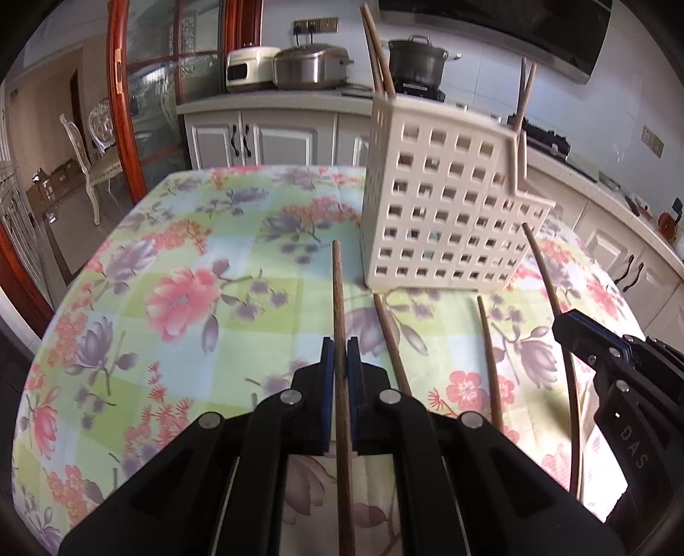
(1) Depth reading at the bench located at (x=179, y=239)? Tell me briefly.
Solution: About 256 millimeters.
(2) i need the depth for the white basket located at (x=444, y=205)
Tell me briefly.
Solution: 161 millimeters from the camera.
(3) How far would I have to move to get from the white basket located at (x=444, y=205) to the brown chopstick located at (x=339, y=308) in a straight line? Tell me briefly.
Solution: roughly 96 millimeters
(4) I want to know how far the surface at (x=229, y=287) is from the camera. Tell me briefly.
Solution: Estimated at 212 millimeters.
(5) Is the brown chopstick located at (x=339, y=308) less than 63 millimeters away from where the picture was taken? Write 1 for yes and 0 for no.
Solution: 0
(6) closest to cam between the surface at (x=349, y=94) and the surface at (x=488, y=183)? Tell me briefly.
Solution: The surface at (x=488, y=183), by the look of it.
